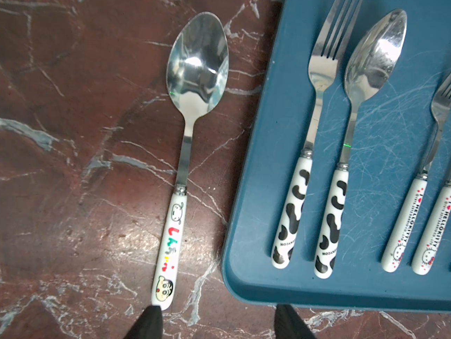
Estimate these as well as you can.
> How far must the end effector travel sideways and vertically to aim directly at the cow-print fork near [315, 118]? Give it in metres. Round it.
0.07 right; 0.05 up
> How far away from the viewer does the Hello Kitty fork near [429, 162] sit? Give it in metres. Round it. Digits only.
0.20
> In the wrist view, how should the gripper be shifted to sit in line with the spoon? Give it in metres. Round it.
0.02 left; 0.03 up
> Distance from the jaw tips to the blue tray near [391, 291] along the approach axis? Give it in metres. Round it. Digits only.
0.10
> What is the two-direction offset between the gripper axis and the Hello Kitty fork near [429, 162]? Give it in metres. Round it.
0.18 right; 0.01 up
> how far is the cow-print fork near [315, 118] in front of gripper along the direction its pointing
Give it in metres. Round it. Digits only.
0.10
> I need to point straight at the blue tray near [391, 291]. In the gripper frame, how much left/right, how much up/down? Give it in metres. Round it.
0.18 right; 0.11 down
